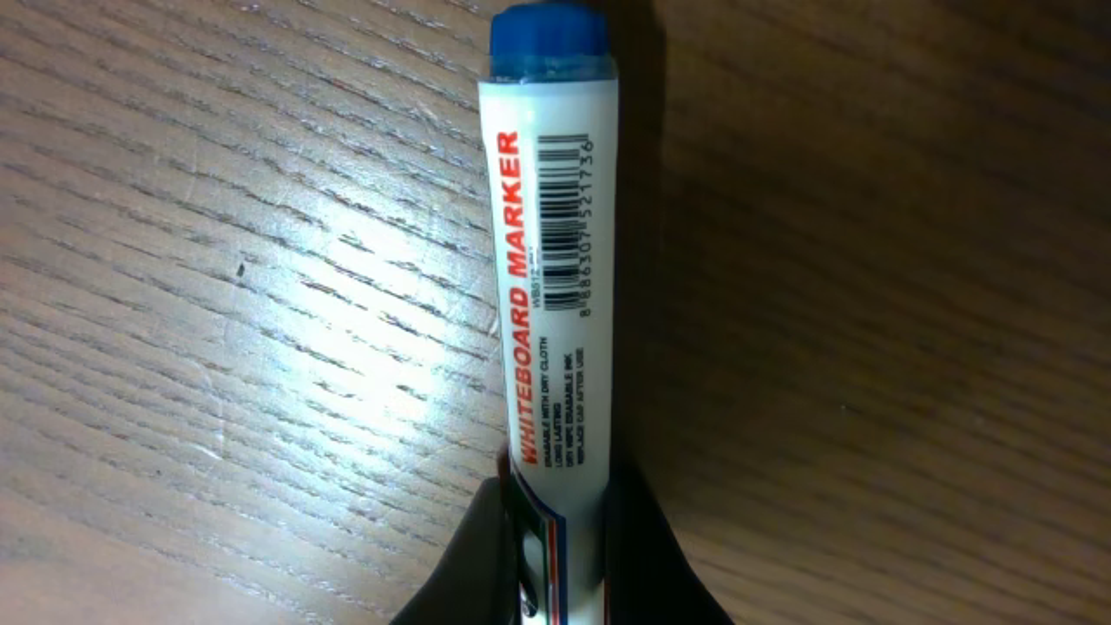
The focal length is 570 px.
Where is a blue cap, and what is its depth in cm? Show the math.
Pixel: (552, 28)
Edges: (492, 29), (606, 29)
Size in the image = 606 - 492 = 114 px
Physical size ≈ 1.3 cm
Distance from the camera = focal length · physical size / size in the image = 570 · 1.3 / 114 = 6.5 cm
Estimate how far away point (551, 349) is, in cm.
7.0
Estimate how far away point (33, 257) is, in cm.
9.2
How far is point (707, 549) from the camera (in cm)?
10.3
